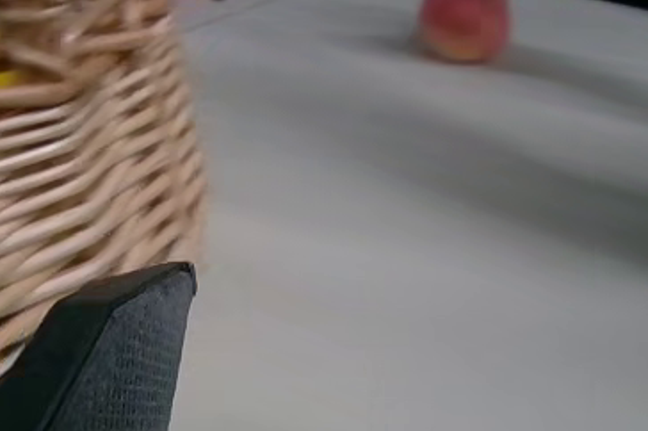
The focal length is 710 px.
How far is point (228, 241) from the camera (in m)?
0.28
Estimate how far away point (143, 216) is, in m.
0.21
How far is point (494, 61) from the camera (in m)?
0.51
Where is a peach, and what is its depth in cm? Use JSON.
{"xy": [465, 13], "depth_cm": 48.7}
